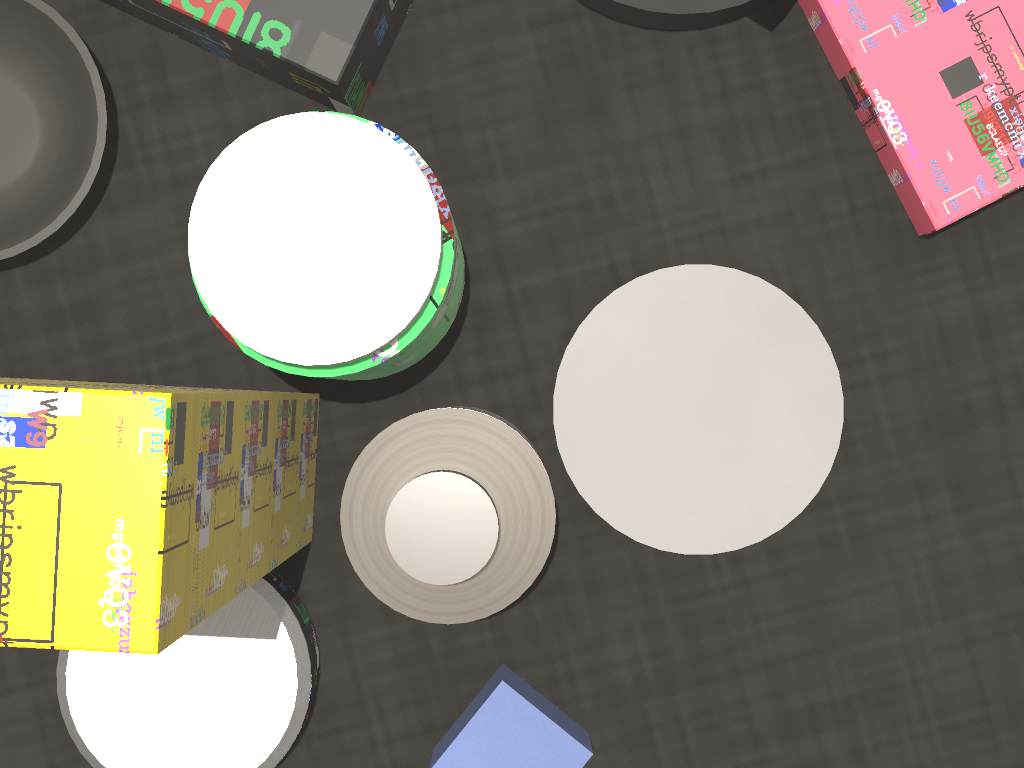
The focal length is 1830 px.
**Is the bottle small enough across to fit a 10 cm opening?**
yes

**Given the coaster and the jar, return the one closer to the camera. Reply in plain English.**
Checking the coaster against the jar, the one with less depth is the jar.

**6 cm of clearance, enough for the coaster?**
no

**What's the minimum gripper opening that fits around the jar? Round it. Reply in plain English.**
The jar measures 8 cm across.

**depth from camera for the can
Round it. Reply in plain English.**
Measured from the camera, the can is 61 cm away.

